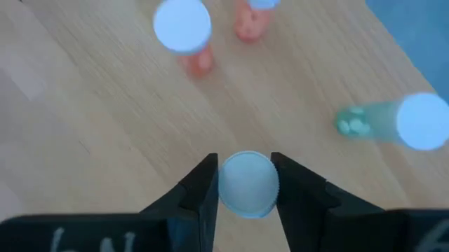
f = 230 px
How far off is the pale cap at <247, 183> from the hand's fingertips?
0.021 metres from the fingertips.
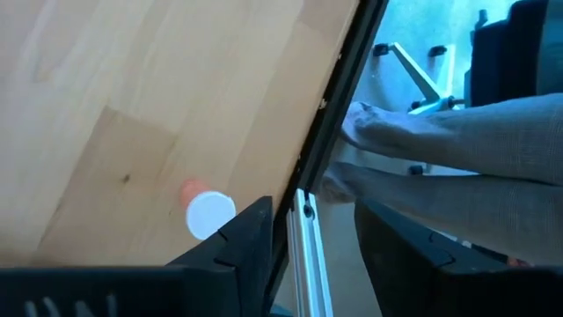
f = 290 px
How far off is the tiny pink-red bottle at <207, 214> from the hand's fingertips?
0.059 metres from the fingertips.
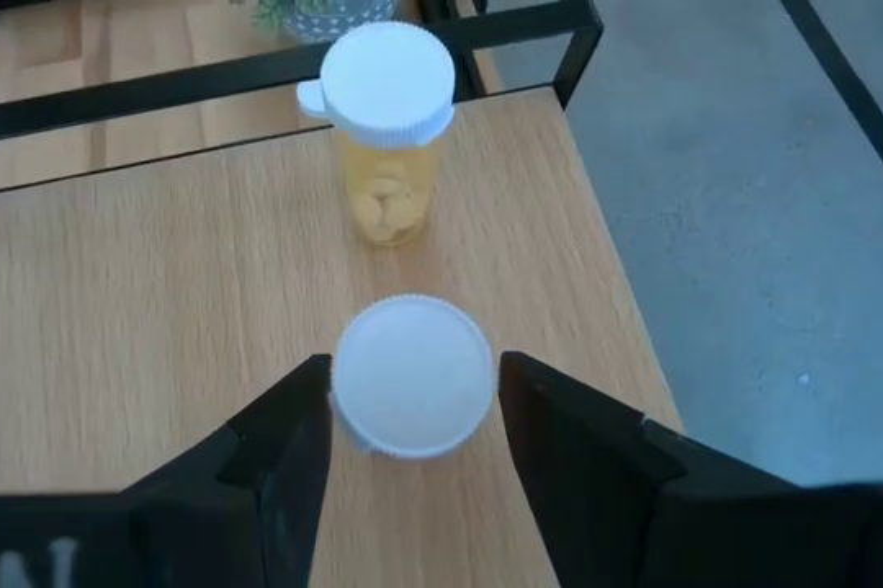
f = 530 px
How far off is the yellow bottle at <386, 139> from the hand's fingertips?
0.051 metres from the fingertips.
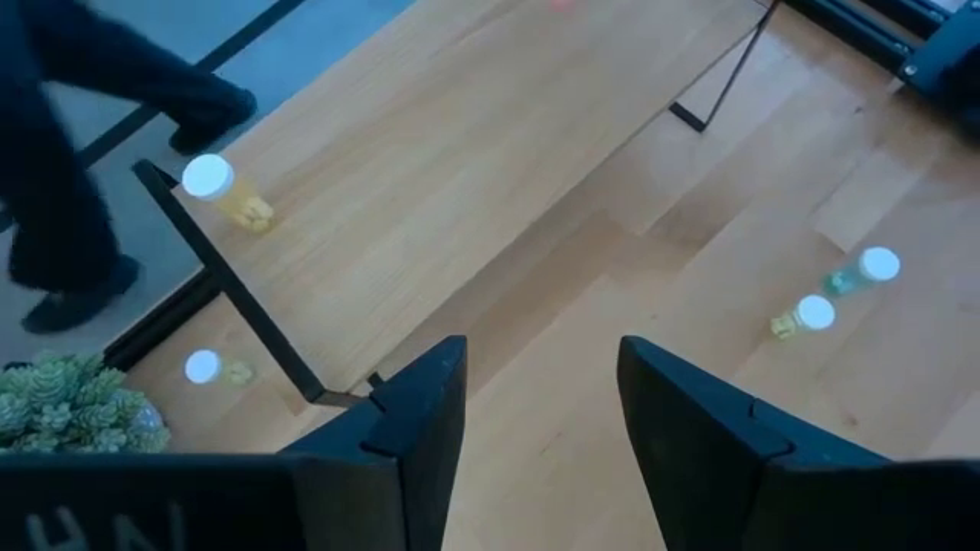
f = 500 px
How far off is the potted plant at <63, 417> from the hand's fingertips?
0.383 metres from the fingertips.
